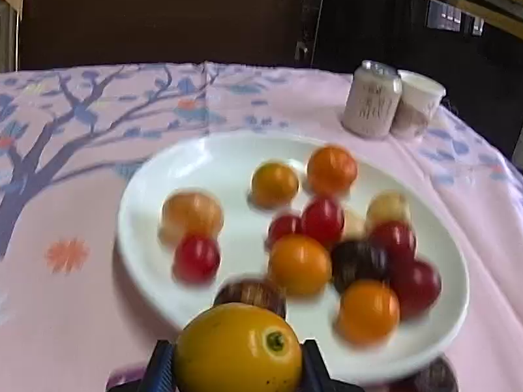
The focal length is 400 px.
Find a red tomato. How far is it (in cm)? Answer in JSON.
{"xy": [195, 263], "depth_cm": 24.4}
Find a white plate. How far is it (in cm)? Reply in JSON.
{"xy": [216, 164], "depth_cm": 34.6}
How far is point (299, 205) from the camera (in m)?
0.340
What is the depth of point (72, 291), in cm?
24.9
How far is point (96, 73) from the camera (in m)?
0.526
